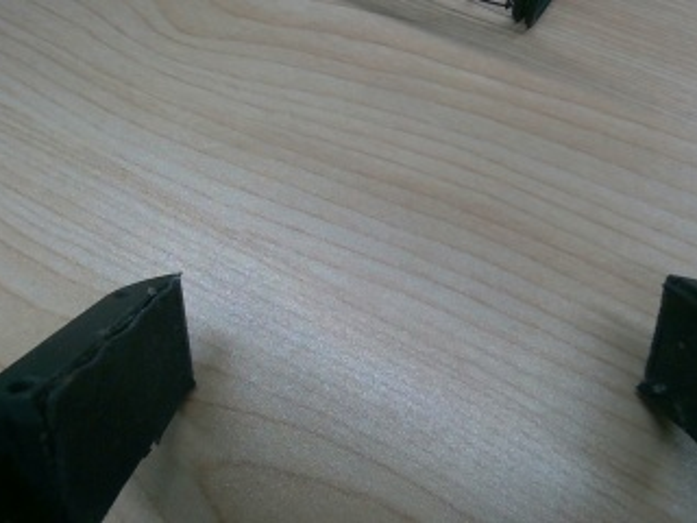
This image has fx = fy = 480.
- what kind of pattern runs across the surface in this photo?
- it has wavy wood grain lines running across it.
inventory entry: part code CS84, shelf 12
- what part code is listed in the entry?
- the part code listed is CS84.
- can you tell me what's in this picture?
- a pale wood-grain surface seen from above, with dark gripper fingers at the left and right edges and a bit of a dark object at the top.
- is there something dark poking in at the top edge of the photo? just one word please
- yes
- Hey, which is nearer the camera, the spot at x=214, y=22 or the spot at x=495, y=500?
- The spot at x=495, y=500.
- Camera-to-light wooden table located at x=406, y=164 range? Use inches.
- 4.9 inches.
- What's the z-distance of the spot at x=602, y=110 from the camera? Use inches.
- 5.0 inches.
